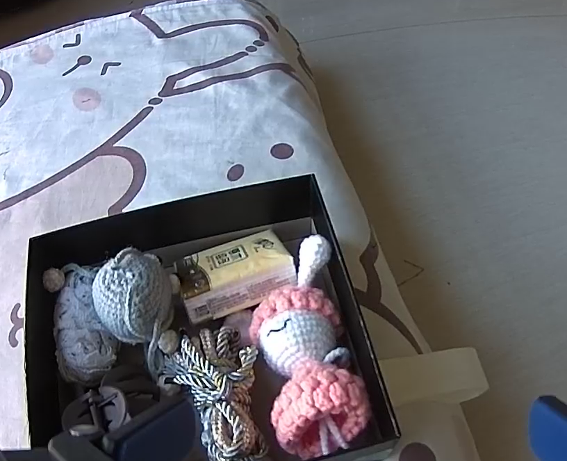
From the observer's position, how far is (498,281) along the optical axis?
0.552m

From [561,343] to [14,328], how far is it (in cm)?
53.5

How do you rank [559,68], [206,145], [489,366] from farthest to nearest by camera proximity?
[559,68] > [489,366] > [206,145]

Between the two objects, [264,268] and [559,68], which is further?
[559,68]

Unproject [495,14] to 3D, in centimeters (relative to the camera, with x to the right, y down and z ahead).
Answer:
(39.6, -43.4, 89.2)

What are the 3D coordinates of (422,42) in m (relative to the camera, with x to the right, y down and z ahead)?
(0.229, -0.328, 0.830)

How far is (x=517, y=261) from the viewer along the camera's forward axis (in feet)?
1.853

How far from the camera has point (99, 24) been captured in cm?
58.7

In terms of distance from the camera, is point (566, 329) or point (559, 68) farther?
point (559, 68)

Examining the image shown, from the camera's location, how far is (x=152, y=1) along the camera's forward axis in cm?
97.9

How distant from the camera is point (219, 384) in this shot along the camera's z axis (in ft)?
0.913

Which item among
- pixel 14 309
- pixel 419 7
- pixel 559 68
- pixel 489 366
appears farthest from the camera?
pixel 419 7

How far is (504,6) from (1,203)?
0.950m

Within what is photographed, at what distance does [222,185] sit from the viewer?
0.426 metres

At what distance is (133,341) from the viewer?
29.9 centimetres

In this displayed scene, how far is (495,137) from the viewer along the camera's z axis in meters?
0.687

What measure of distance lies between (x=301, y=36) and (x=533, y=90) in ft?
1.318

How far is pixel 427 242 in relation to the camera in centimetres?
58.9

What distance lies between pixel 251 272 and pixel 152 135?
21.2 cm

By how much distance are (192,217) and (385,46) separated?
61.0cm

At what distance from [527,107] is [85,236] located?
0.671 meters

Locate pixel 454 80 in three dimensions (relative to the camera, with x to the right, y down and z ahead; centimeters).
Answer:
(26.3, -24.2, 76.5)

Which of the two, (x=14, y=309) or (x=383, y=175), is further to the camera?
(x=383, y=175)
